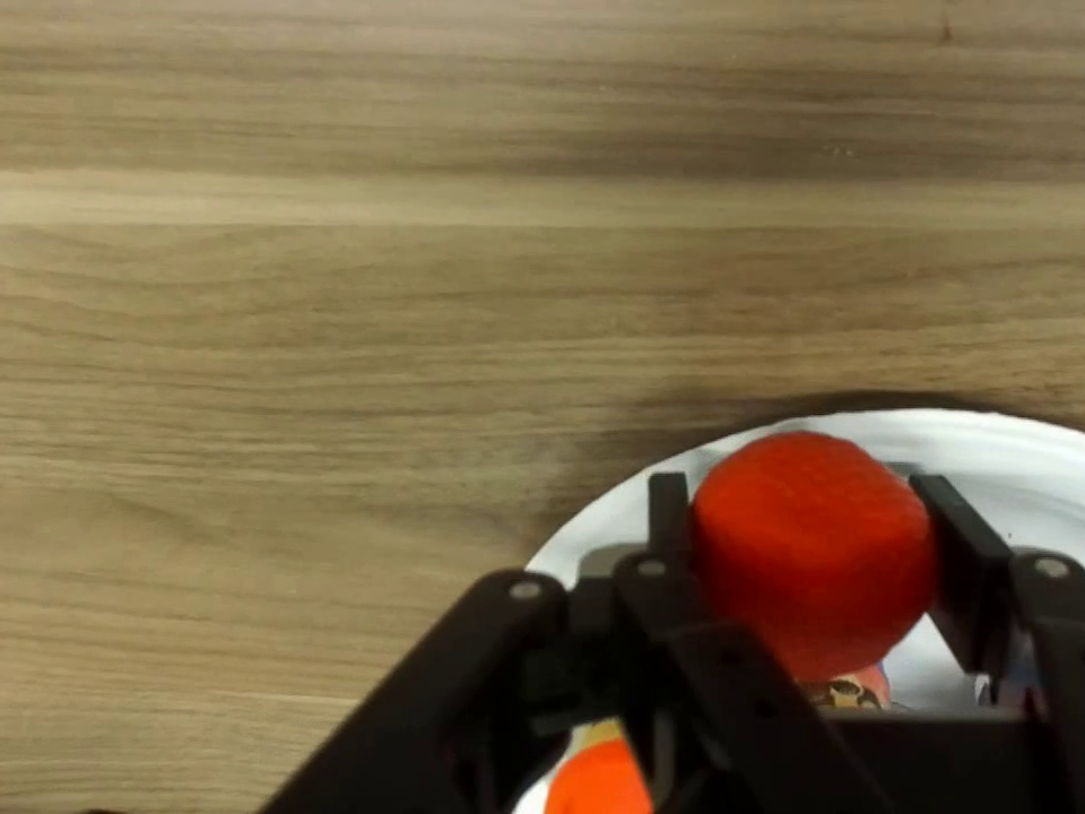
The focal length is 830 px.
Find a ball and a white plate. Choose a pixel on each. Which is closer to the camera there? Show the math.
Ball: at (814, 553), depth: about 13.7 cm
White plate: at (1052, 458), depth: about 16.9 cm
Comparison: 13.7 < 16.9
Closer to the camera: ball
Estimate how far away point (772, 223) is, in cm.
17.3
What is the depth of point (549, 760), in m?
0.119
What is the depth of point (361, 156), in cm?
17.4
